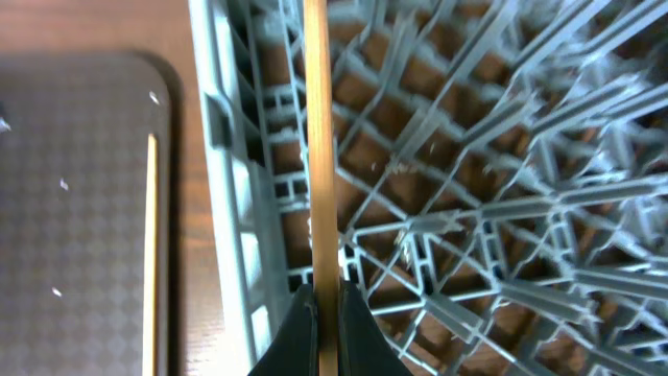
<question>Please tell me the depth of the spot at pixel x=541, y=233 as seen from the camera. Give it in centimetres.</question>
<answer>23 centimetres.</answer>
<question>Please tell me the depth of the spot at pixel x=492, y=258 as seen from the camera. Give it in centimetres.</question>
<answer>24 centimetres.</answer>
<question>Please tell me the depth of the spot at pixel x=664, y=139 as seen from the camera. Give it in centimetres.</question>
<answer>24 centimetres.</answer>
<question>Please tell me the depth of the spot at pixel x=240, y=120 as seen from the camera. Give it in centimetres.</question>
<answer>20 centimetres.</answer>
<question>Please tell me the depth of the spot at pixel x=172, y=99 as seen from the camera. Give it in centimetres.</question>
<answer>27 centimetres.</answer>
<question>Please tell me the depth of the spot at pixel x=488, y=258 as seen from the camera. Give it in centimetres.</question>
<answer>23 centimetres.</answer>
